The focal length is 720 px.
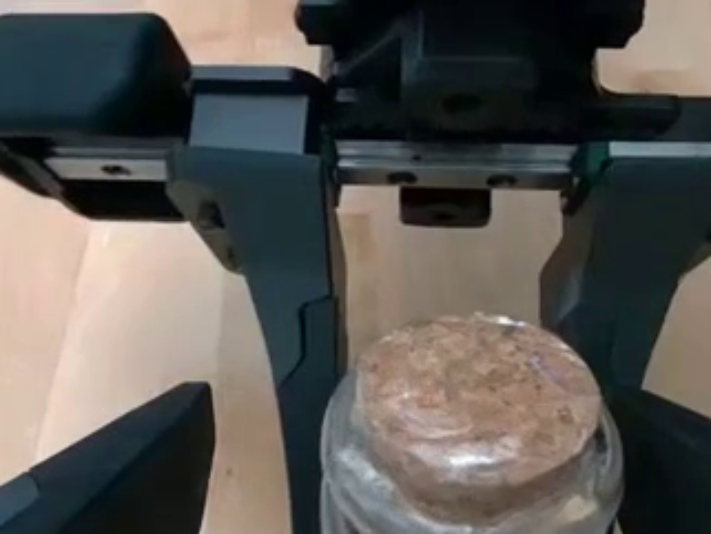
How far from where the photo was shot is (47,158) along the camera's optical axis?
0.457 feet

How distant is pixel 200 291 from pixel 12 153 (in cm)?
9.4

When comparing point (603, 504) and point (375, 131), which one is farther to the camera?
point (375, 131)

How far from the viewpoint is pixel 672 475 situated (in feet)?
0.283

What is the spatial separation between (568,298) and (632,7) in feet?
0.165

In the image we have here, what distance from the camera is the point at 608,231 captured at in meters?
0.123

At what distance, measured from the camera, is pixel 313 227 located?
12.4 centimetres

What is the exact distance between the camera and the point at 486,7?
0.408ft

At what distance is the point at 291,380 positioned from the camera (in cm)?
12.5

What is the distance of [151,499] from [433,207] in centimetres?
10.5

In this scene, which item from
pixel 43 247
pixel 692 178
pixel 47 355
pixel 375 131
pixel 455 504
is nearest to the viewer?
pixel 455 504

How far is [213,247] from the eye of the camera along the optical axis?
0.153 meters

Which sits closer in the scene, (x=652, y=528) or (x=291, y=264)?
(x=652, y=528)

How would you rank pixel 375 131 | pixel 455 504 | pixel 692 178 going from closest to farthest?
1. pixel 455 504
2. pixel 692 178
3. pixel 375 131

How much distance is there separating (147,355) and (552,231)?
13.7cm

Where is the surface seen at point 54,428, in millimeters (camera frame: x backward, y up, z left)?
(-190, -44, 82)

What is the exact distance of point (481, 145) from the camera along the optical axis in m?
0.142

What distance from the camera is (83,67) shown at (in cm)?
12.4

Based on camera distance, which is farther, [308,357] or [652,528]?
[308,357]

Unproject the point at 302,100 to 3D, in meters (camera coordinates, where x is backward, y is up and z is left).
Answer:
(-0.130, 0.030, 0.010)

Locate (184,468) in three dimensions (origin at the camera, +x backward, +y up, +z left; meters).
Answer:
(-0.089, -0.025, 0.022)

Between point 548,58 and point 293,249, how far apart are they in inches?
2.17
